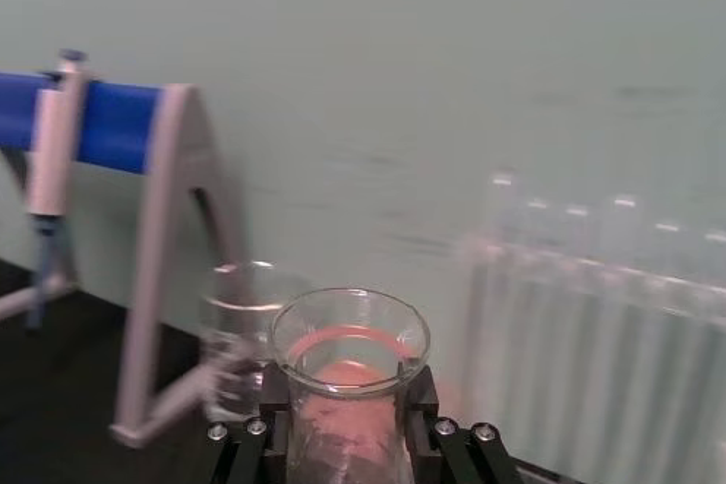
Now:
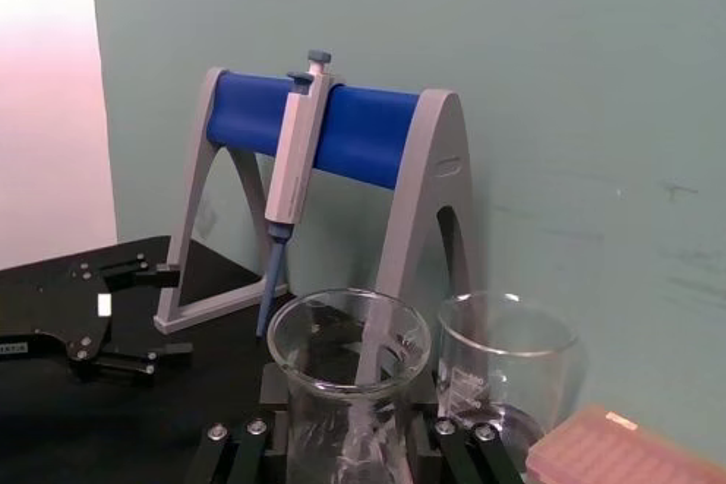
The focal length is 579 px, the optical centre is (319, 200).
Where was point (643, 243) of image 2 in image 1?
[361, 207]
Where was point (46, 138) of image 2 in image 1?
out of view
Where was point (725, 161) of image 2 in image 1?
[407, 137]
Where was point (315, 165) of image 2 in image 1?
[78, 158]
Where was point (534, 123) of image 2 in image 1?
[274, 112]
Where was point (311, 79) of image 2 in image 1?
[63, 76]
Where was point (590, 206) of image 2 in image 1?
[322, 181]
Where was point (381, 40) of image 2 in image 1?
[142, 39]
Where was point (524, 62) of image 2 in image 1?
[262, 59]
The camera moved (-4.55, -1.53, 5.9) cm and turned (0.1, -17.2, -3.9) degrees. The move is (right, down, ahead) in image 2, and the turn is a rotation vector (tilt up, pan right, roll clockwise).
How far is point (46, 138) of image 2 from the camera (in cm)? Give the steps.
Match in image 1: out of view, so can't triangulate
Estimated depth ≈ 103.3 cm
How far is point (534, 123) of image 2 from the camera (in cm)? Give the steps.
Match in image 1: (274, 112)
Lens distortion: small
With the camera's turn undone = (274, 112) rotated by (-0.1, 17.2, 3.9) degrees = (456, 114)
Shift in x = 456 - 534 = -78 px
Pixels from centre = 456 - 319 = 137 px
Depth = (focal length · move right - pixels from centre · move ahead) / shift = (579 · (-4.55) - 137 · 5.9) / (-78) = (-2634.45 - 808.3) / (-78) = -3442.75 / (-78) = 44.1 cm
